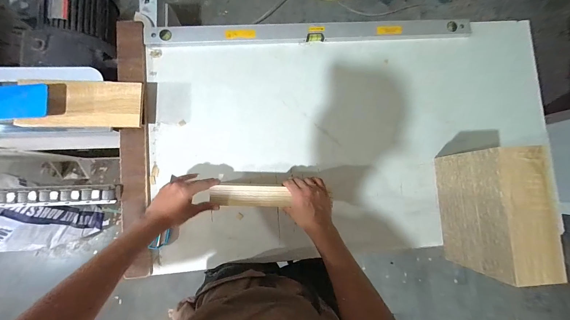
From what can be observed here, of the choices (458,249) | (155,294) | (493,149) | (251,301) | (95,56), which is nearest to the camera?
(251,301)

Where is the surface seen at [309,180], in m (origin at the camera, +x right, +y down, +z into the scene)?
(0.059, 0.051, 0.598)

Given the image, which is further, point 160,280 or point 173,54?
point 160,280

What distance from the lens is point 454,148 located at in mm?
705

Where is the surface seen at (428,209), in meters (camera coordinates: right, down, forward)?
(0.423, 0.145, 0.721)

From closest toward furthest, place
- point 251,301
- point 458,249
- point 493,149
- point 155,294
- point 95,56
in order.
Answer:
point 251,301
point 493,149
point 458,249
point 95,56
point 155,294

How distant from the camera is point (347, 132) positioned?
721 mm

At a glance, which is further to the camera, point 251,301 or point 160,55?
point 160,55

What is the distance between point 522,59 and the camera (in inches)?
29.12

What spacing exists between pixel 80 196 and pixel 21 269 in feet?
4.64

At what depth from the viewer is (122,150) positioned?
67.2cm

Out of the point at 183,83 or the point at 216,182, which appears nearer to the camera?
the point at 216,182

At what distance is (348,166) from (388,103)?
0.21 metres

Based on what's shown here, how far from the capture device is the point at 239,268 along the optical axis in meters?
0.59

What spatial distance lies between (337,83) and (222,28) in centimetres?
37.4

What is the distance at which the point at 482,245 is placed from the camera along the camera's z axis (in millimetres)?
583

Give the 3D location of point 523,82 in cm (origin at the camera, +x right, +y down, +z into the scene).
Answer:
(72.8, -23.9, 74.8)

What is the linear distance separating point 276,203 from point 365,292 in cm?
26.0

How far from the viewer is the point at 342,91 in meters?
0.72

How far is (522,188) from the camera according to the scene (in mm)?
518

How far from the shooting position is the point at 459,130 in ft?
2.41

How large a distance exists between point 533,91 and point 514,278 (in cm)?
57.3

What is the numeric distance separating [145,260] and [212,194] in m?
0.29
